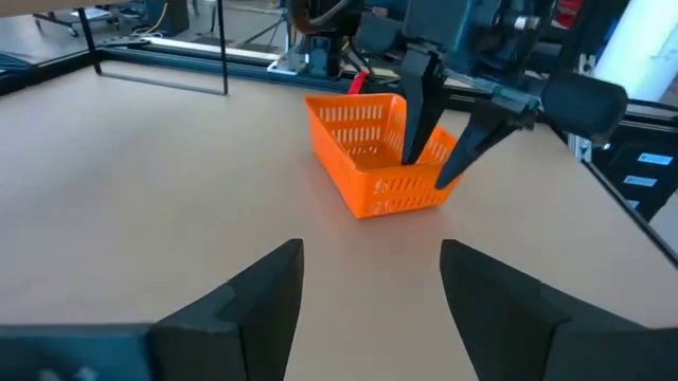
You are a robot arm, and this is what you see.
The depth of the single orange basket @ (378, 157) exceeds that of the spot at (393, 285) by 15.4 cm.
Of the spot at (229, 331) and the spot at (36, 181), the more remote from the camera is the spot at (36, 181).
The depth at the spot at (653, 150) is 53.8 cm.
From the lens, the spot at (420, 362) is about 21.7 cm away.
The z-distance from the camera to the spot at (624, 218) is 39.1 cm.
